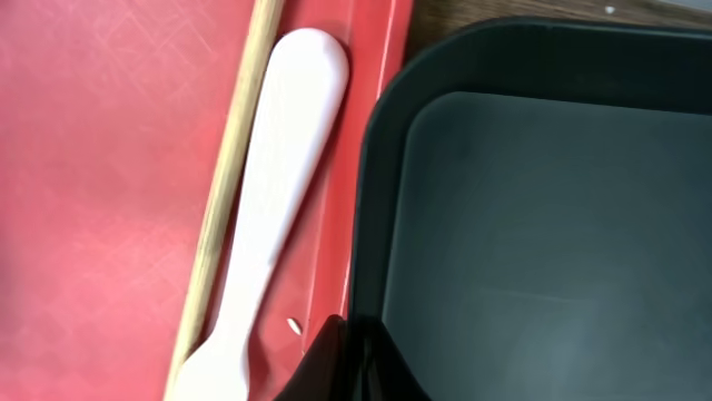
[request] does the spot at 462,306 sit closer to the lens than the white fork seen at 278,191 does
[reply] no
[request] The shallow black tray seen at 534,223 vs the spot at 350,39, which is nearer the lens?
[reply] the spot at 350,39
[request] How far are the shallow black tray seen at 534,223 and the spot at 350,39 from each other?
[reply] about 88 millimeters
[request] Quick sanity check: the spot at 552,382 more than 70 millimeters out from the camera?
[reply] yes
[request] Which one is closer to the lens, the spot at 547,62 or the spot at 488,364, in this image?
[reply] the spot at 547,62
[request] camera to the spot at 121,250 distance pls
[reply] about 132 millimeters
